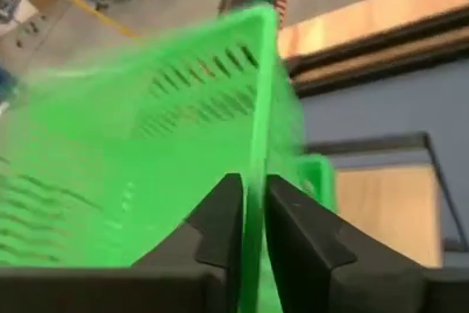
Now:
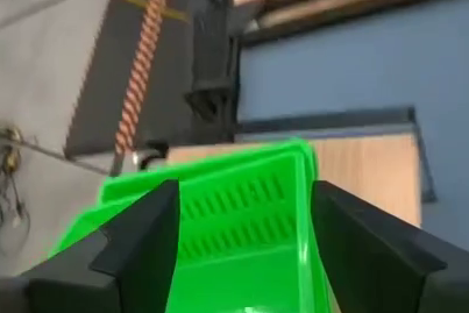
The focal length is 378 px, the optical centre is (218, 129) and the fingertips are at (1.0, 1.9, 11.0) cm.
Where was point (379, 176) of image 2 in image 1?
[397, 213]
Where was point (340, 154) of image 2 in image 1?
[361, 187]
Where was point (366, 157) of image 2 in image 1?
[385, 191]
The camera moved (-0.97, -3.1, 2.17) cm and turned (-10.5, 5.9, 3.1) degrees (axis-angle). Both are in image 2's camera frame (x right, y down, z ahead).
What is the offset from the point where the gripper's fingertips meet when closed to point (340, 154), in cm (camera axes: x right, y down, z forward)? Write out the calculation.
Match in image 1: (361, 187)
Lens distortion: small
Without the rotation = (361, 187) rotated by (10.5, -5.9, -3.1) degrees = (318, 110)
Parallax in y = 110 - 154 = -44 px
Pixels from centre = 110 - 129 = -19 px
Depth = (focal length * move down - pixels from centre * move ahead) / parallax = (378 * (-3.1) - (-19) * 2.17) / (-44) = (-1171.8 - (-41.23)) / (-44) = -1130.57 / (-44) = 25.7 cm
Right of the camera = (x - centre x) * depth / focal length = (340 - 218) * 25.7 / 378 = 8.3 cm
Down from the camera = (y - centre y) * depth / focal length = (154 - 129) * 25.7 / 378 = 1.7 cm
From the fingertips = (right, down, depth) - fingertips = (8.3, 1.7, 25.7) - (1.0, 1.9, 11.0) = (7.3, -0.2, 14.7) cm
Would the fingertips close on that exact spot? no
